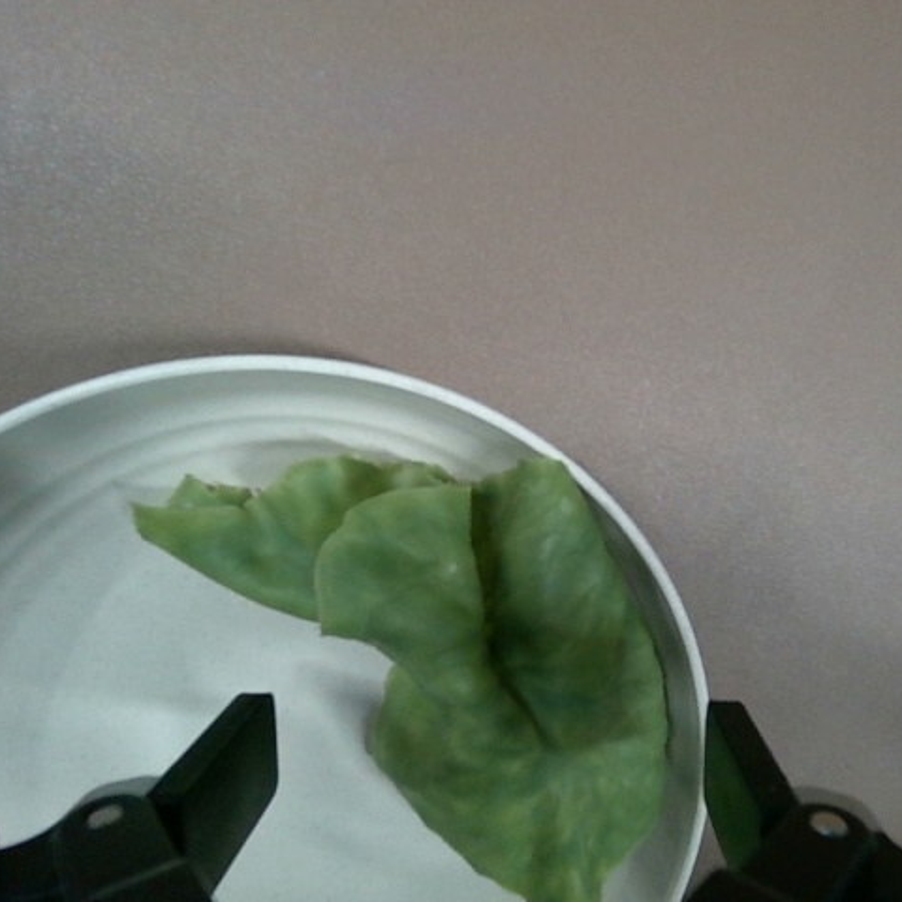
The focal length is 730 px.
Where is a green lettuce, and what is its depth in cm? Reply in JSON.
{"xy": [521, 724], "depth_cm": 14.9}
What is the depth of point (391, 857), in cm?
18.1
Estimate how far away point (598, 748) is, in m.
0.158
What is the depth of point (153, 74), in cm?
15.1
